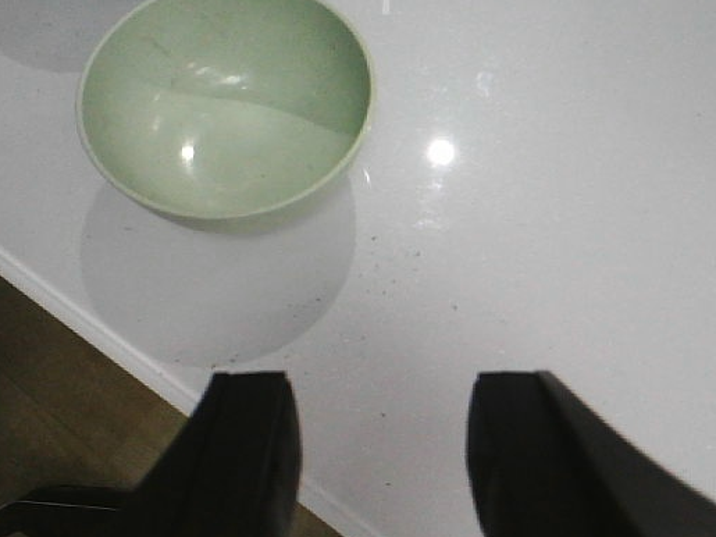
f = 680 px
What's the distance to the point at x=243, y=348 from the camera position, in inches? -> Roughly 12.7in from the viewpoint.
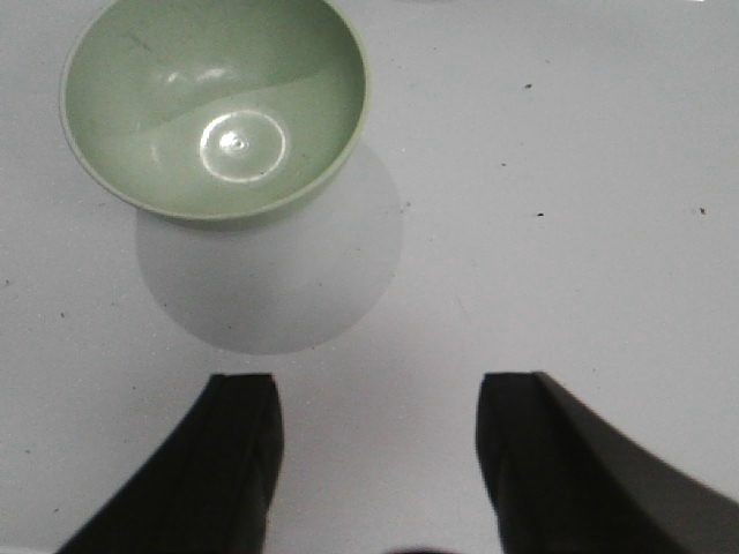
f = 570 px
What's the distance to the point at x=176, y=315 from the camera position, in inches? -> Roughly 10.9in from the viewpoint.
